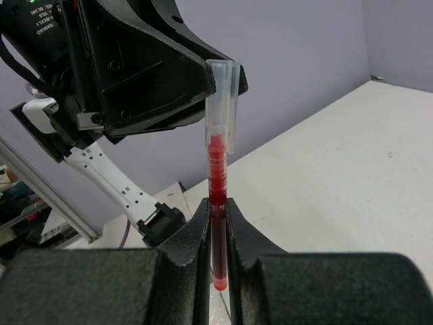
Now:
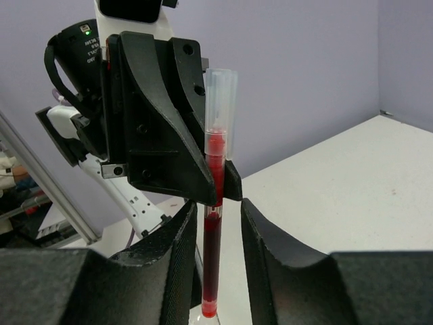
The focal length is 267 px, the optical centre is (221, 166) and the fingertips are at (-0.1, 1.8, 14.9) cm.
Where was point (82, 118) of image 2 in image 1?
[53, 107]
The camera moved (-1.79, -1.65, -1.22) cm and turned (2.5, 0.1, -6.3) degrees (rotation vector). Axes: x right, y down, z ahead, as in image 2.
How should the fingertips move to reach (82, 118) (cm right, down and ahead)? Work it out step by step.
Match in image 1: (53, 107)
Lens distortion: small
With the camera's turn undone = (53, 107) rotated by (-2.5, -0.1, 6.3) degrees = (61, 101)
Disparity in x = 61 − 82 = -21 px
Pixels from centre = 61 − 221 = -160 px
Depth = (focal length × move right − pixels from centre × move ahead) ÷ disparity = (267 × (-1.79) − (-160) × (-1.22)) ÷ (-21) = (-477.93 − 195.2) ÷ (-21) = -673.13 ÷ (-21) = 32.1 cm
Right of the camera ≈ -17.0 cm
Down from the camera ≈ -5.8 cm
From the fingertips = (right, down, depth) − fingertips = (-17.0, -5.8, 32.1) − (-0.1, 1.8, 14.9) = (-16.9, -7.6, 17.2) cm
Between the fingers? no
